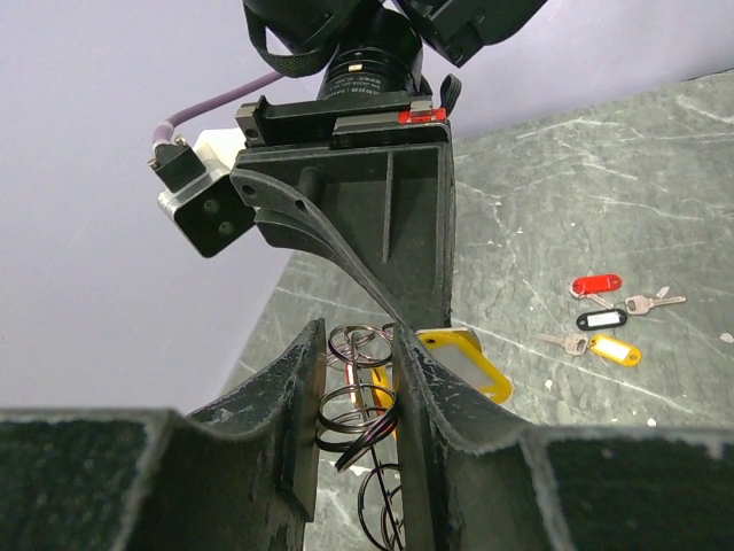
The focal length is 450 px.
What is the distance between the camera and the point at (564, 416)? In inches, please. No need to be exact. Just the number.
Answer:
17
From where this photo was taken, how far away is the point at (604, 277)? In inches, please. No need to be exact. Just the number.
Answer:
20
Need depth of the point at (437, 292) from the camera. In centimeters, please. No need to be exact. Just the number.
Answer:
17
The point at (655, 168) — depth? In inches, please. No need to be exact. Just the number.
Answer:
22
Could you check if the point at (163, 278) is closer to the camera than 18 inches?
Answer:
no
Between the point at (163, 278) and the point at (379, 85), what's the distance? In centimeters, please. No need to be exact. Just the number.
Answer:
53
